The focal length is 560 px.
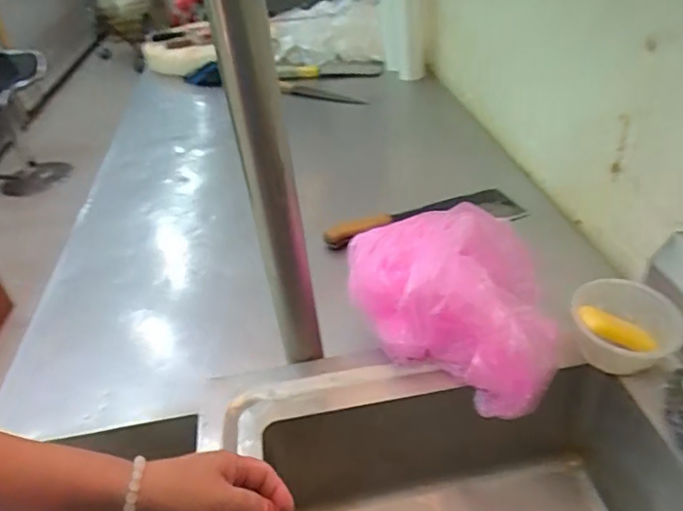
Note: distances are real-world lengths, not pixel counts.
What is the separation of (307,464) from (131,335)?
90.8 cm

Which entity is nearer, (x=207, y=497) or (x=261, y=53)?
(x=207, y=497)

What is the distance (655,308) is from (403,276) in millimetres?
290

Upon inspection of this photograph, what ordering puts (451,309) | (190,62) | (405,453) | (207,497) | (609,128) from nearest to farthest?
1. (207,497)
2. (451,309)
3. (405,453)
4. (609,128)
5. (190,62)

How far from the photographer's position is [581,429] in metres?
0.710

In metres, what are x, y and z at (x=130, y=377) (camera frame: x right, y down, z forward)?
(-0.546, 0.316, 1.433)

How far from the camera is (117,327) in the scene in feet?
4.700

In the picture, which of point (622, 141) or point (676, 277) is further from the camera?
point (622, 141)

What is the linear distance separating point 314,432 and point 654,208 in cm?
53.8

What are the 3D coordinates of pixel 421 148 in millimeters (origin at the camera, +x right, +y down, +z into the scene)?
(207, -274, 1425)

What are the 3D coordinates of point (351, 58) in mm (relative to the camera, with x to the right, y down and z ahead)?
(33, -638, 1791)

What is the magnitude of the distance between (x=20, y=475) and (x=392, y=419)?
15.46 inches

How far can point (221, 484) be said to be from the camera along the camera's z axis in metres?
0.438

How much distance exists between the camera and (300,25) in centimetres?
192.5

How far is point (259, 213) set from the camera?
60.1cm

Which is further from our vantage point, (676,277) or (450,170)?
(450,170)

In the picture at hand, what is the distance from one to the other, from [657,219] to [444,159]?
54.0cm

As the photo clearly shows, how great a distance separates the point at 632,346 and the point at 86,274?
127.8cm

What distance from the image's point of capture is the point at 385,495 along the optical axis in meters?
0.736

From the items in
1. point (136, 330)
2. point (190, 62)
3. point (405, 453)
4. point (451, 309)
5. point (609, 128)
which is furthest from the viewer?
point (190, 62)

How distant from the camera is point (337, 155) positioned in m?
1.582

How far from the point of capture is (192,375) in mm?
1395

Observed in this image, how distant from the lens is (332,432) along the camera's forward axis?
25.64 inches
